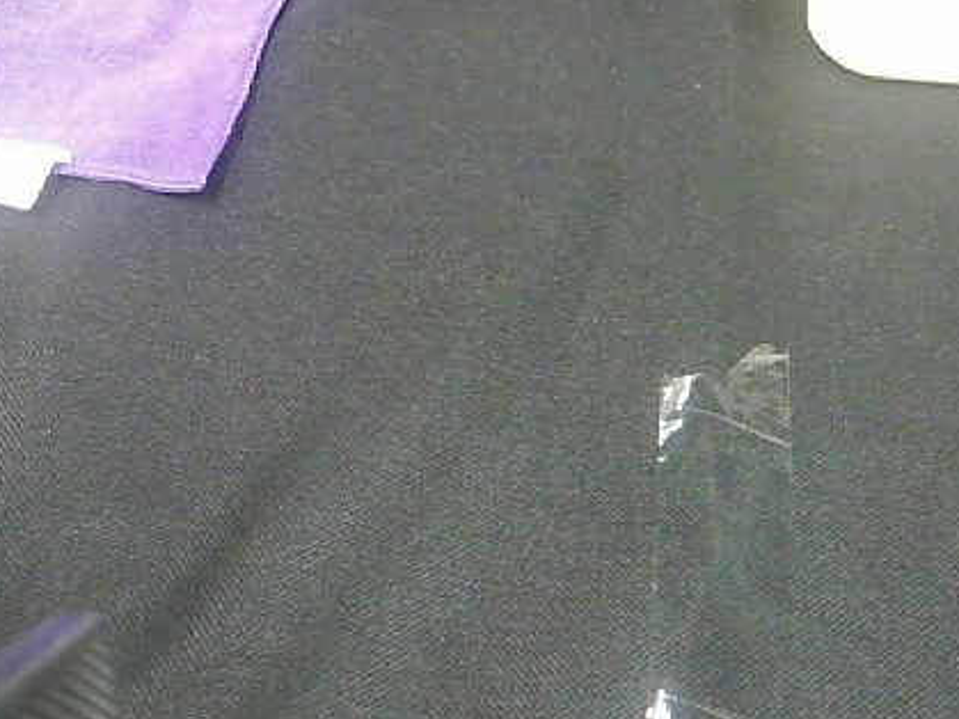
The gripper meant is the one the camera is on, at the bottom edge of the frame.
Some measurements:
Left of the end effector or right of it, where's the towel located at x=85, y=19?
Left
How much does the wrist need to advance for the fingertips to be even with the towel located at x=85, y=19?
40.8 cm
